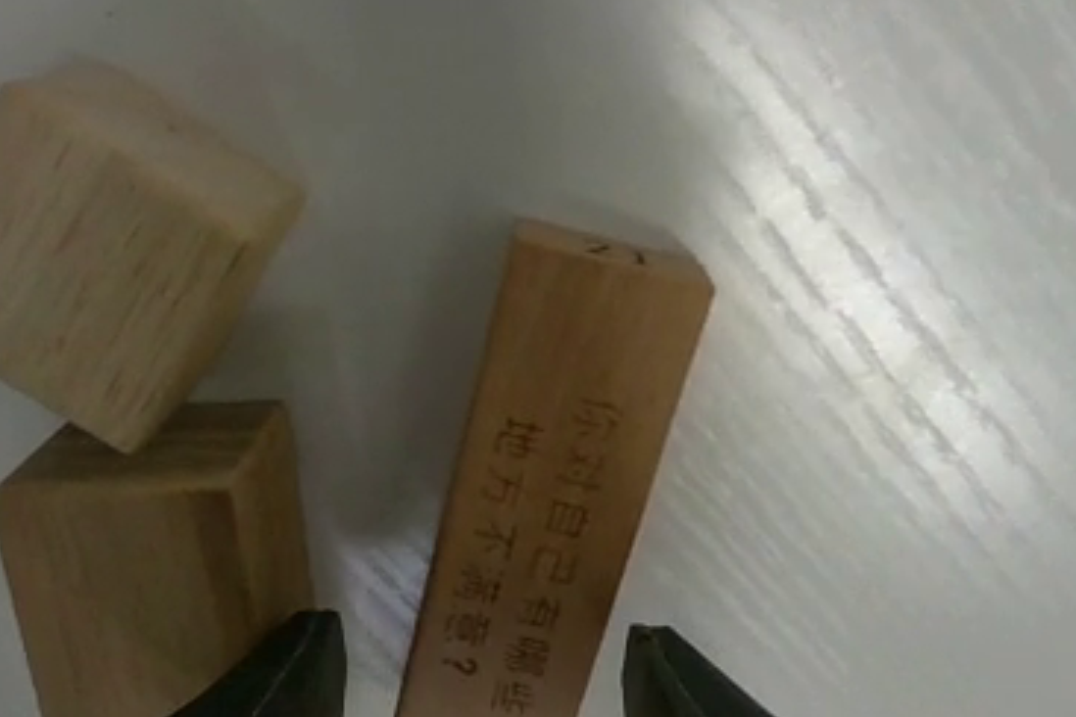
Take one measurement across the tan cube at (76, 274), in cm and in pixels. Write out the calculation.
True size ≈ 3.7 cm
Edge pixels: (11, 382), (175, 110)
Size in the image = √((175 − 11)² + (382 − 110)²) = 318 px
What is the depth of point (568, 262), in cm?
13.4
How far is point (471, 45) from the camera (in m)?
0.138
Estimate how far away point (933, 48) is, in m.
0.136
